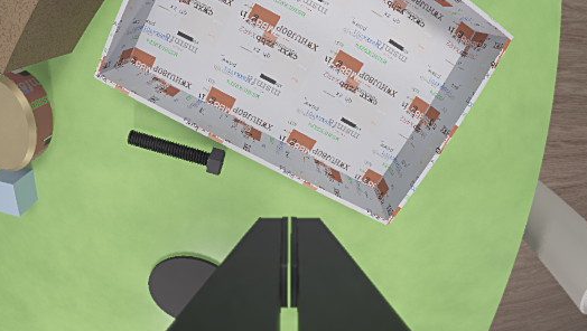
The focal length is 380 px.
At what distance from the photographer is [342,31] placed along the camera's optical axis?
0.797ft

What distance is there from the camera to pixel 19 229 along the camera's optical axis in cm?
31.6

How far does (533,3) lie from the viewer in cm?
23.3

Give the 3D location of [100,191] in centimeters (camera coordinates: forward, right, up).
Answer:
(29.6, -16.7, -2.5)

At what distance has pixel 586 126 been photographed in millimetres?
972

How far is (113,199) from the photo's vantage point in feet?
0.981

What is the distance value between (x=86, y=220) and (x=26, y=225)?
8.3 cm

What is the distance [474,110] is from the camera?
0.883 ft

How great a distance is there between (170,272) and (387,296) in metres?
0.207

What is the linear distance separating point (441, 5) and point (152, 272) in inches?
13.03

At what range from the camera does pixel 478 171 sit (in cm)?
29.1

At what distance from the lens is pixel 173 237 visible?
314 millimetres

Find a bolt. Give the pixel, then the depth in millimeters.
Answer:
[179,151], 267 millimeters

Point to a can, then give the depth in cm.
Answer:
(9, 119), 23.1 cm

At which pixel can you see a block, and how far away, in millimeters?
(14, 190), 260 millimeters

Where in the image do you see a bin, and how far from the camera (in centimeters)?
(299,41), 24.6 centimeters

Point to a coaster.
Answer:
(178, 282)

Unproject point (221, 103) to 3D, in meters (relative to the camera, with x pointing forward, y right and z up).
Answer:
(0.263, -0.052, 0.044)

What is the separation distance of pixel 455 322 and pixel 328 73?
1.012 feet
